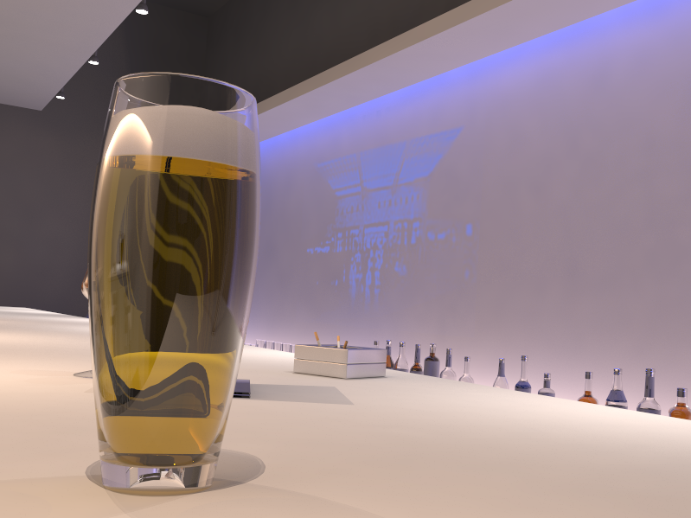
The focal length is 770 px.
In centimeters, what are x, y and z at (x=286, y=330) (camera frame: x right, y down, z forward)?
(-42, 51, 551)

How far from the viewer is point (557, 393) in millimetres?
3227

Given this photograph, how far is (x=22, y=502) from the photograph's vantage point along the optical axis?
1.41 ft

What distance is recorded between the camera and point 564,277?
3255mm

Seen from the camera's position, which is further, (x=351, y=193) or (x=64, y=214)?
(x=64, y=214)

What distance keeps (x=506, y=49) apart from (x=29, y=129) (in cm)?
465

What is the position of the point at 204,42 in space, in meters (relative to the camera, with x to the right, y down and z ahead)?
(-1.37, -2.11, 7.59)

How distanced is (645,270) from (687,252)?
193 mm

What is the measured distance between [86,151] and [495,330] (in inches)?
187

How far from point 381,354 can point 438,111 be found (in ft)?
9.72

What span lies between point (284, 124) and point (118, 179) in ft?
15.9

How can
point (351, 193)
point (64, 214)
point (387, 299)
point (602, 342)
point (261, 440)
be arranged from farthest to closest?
point (64, 214), point (351, 193), point (387, 299), point (602, 342), point (261, 440)

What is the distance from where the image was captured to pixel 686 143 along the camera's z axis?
279 cm

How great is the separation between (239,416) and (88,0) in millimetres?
3375

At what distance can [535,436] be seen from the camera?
772 mm

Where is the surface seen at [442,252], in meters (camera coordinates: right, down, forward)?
(0.51, -0.04, 4.01)

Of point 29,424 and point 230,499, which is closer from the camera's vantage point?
point 230,499

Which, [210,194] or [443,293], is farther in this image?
[443,293]

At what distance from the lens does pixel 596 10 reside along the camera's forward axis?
2987 mm

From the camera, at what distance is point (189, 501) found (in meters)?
0.45

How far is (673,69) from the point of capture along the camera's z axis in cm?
287

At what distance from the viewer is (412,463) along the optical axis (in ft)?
1.96

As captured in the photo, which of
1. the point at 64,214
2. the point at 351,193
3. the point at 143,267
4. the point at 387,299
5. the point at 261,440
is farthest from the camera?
the point at 64,214
